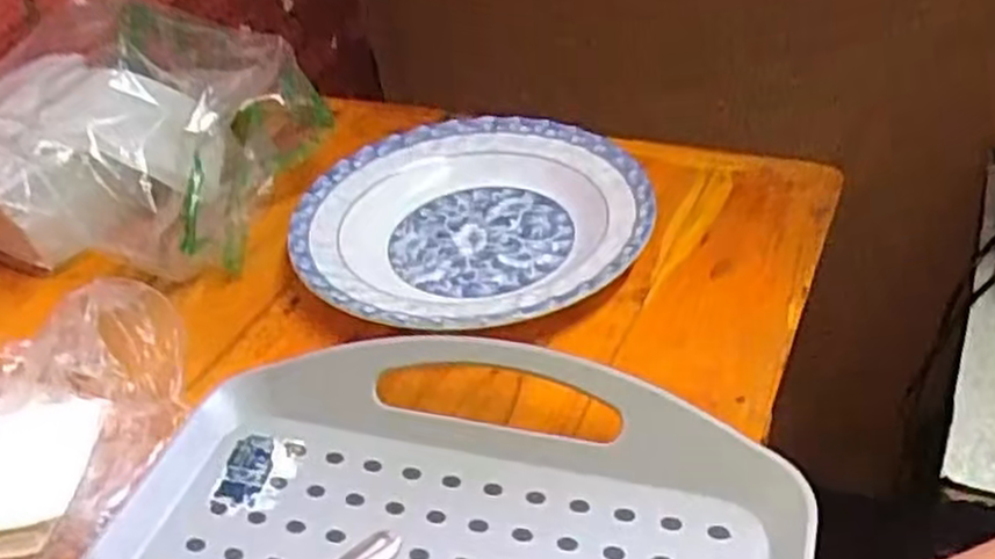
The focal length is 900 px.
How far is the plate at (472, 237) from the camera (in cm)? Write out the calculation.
Endpoints: (287, 251), (653, 190)
Real size ≈ 23.4 cm
Apparent size = √((653 − 287)² + (251 − 190)²) = 371 px
Depth = focal length × real size ÷ apparent size = 900 × 23.4 ÷ 371 = 56.8 cm
